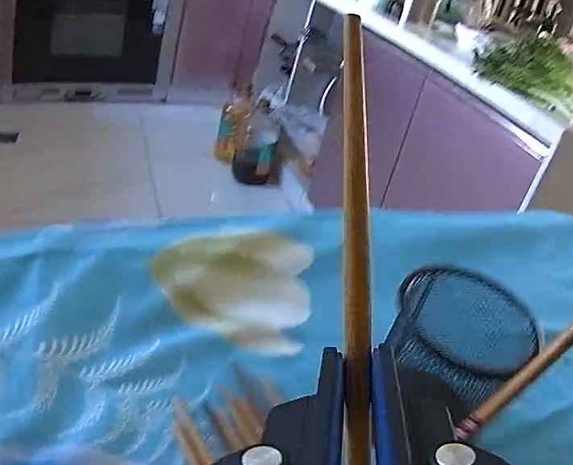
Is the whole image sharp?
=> No, much of it looks soft or blurry, including the background.
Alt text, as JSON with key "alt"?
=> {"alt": "A gripper holding a wooden stick upright over a blue patterned cloth in a kitchen"}
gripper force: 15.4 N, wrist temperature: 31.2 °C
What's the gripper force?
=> 15.4 N
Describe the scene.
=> A dark gripper holds a brown wooden stick upright above a blue cloth with a pale floral pattern. A black mesh cup and more sticks are on the cloth. Behind it are a pale tiled floor, purple cabinets, some bottles and a dark oven-like appliance.
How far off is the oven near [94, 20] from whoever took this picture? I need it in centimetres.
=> 206.7
